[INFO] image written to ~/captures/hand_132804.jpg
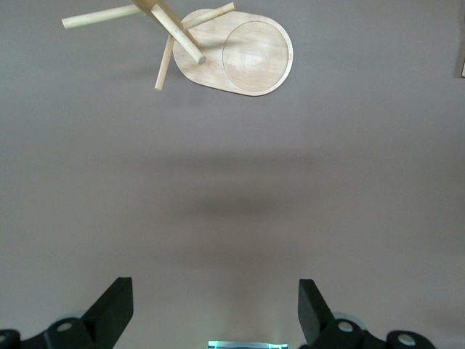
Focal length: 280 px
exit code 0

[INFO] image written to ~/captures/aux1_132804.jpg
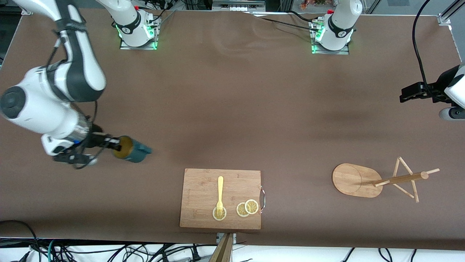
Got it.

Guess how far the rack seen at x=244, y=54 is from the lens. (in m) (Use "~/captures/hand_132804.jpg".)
Around 0.505 m.
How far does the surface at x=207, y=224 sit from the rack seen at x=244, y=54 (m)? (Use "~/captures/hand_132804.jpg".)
Roughly 0.346 m in a straight line.
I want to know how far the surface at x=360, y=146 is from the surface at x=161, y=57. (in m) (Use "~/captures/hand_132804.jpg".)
Straight line: 0.411 m.
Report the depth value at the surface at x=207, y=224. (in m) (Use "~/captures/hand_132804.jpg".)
Maybe 0.602 m.
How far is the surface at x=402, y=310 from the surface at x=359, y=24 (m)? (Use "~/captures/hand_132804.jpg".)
Close to 0.618 m.
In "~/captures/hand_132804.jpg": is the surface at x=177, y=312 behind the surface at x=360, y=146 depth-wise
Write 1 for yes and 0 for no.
1
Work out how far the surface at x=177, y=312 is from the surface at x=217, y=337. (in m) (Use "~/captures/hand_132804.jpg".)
0.117 m
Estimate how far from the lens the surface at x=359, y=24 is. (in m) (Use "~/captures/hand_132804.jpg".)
0.488 m, roughly.
